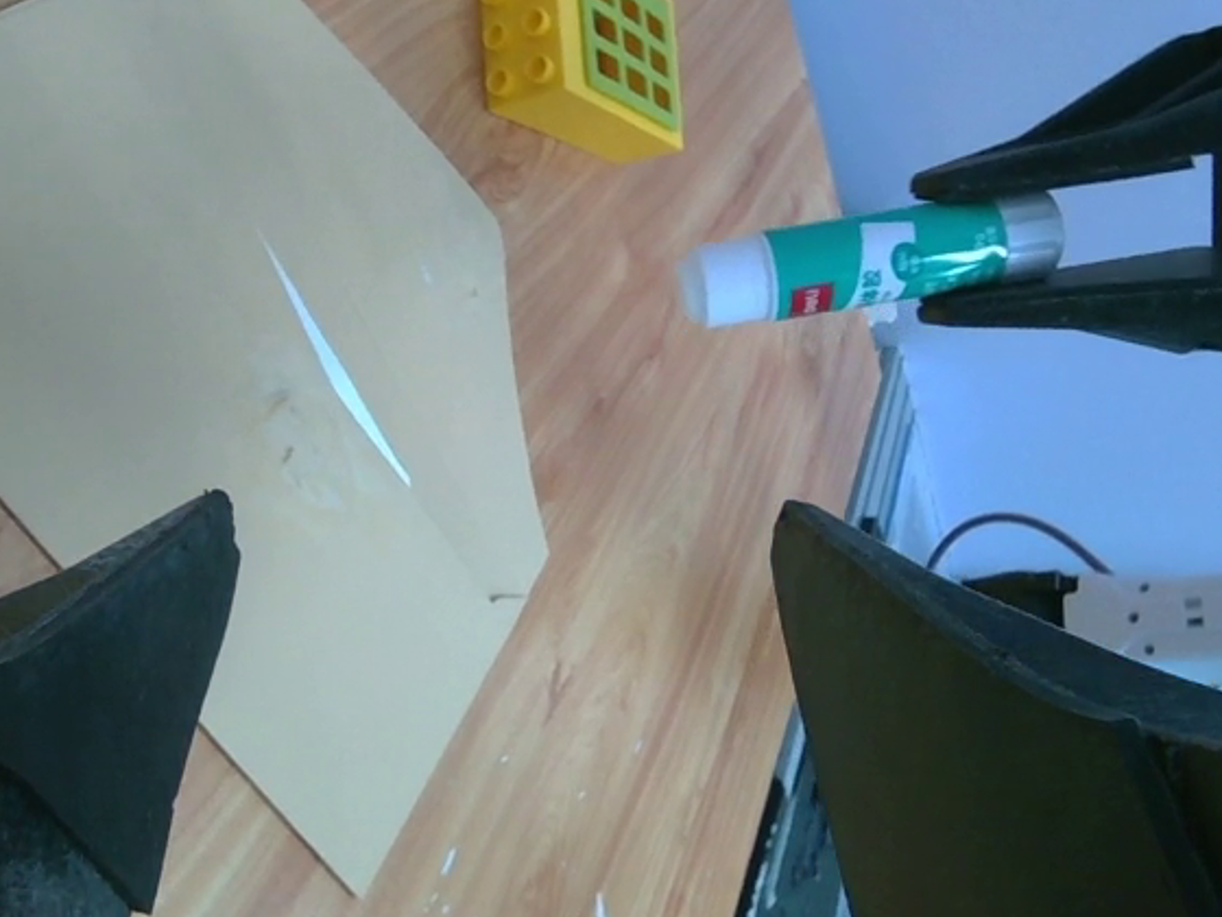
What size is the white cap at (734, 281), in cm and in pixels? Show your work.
Physical span ≈ 1.9 cm
Edges: (681, 290), (773, 275)
Span in the image = √((773 - 681)² + (290 - 275)²) = 93 px
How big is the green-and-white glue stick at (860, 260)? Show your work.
Physical span ≈ 7.7 cm
Edges: (681, 291), (1062, 226)
Span in the image = √((1062 - 681)² + (291 - 226)²) = 387 px
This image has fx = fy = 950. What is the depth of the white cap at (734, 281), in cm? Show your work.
Distance = focal length × physical span / span in the image = 950 × 1.9 / 93 = 19.4 cm
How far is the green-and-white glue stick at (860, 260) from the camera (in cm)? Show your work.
Distance = focal length × physical span / span in the image = 950 × 7.7 / 387 = 18.9 cm
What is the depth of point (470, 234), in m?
0.295
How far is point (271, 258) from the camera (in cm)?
23.8
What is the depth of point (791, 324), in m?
0.593
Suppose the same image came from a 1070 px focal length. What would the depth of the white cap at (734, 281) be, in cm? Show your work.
Distance = focal length × physical span / span in the image = 1070 × 1.9 / 93 = 21.9 cm
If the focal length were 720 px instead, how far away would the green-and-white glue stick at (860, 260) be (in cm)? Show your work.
Distance = focal length × physical span / span in the image = 720 × 7.7 / 387 = 14.3 cm
